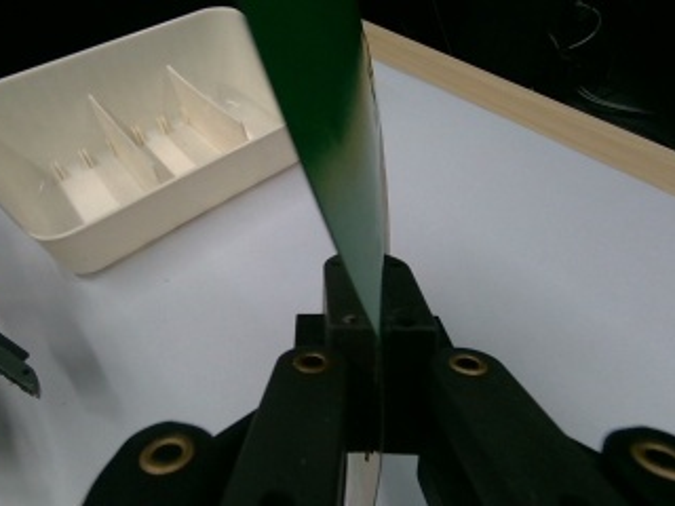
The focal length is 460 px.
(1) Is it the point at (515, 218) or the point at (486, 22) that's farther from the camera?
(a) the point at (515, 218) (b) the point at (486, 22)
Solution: b
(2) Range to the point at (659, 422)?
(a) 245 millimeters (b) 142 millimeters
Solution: a
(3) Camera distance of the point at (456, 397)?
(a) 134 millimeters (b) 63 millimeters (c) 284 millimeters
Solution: b
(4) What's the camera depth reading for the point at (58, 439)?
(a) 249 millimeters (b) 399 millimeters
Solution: a
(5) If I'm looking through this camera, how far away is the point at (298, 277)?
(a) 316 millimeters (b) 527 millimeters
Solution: a
